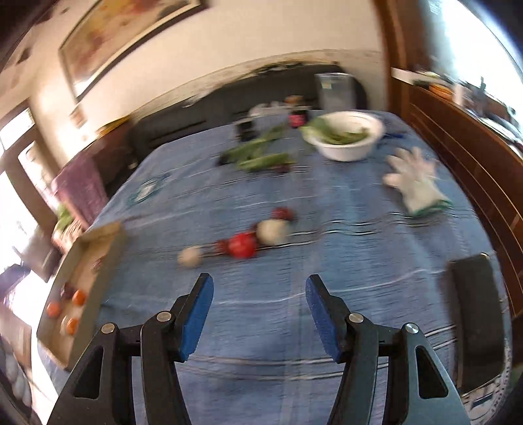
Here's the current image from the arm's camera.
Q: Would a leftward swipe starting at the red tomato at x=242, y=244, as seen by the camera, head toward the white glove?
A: no
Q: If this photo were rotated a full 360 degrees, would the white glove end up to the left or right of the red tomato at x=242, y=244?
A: right
